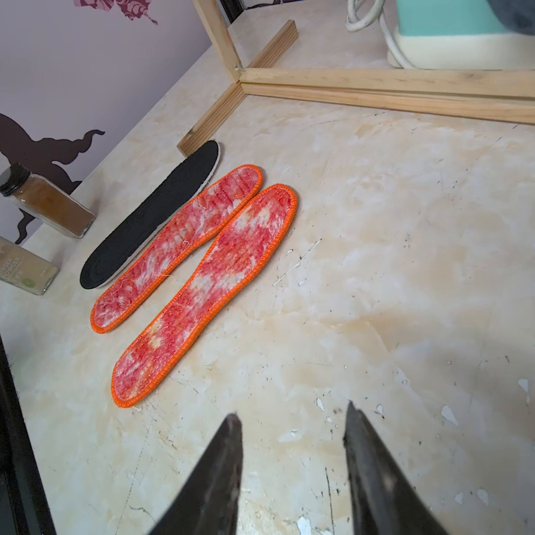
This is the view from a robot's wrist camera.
fingertip plane to the red-white insole at (242, 249) (centimetres): 20.2
the red-white insole at (242, 249) left-right relation to gripper: left
